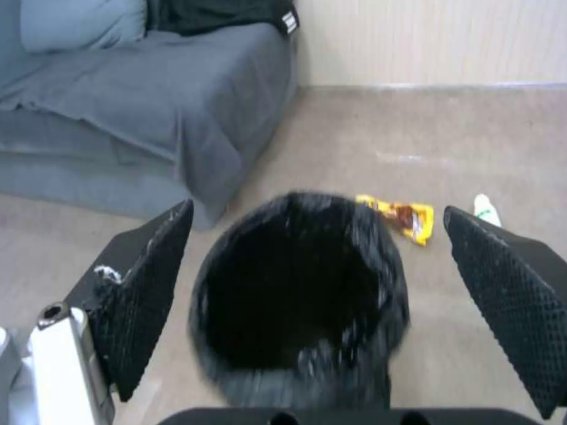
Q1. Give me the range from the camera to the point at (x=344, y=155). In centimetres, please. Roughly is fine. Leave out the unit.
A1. 95

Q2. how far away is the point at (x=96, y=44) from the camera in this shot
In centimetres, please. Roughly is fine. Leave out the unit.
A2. 115

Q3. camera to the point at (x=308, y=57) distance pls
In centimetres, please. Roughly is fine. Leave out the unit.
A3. 127

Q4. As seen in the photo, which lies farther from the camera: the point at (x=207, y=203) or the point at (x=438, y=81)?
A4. point at (x=438, y=81)

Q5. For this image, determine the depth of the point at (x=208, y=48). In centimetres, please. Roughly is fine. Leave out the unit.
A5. 90

